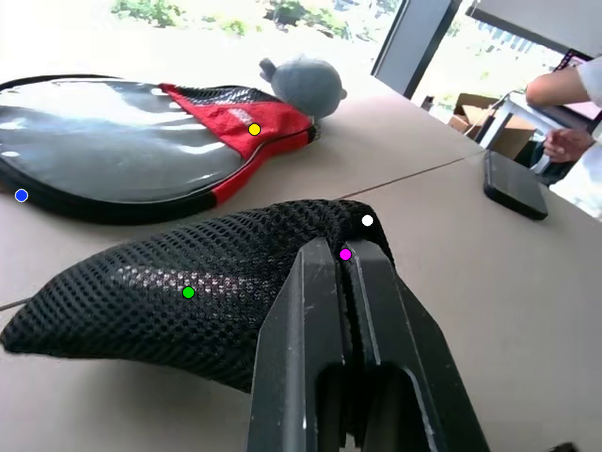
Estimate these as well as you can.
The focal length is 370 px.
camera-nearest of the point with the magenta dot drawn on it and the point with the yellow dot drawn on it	the point with the magenta dot drawn on it
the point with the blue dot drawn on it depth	21.3 cm
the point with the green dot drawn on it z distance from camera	12.2 cm
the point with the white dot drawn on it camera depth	11.0 cm
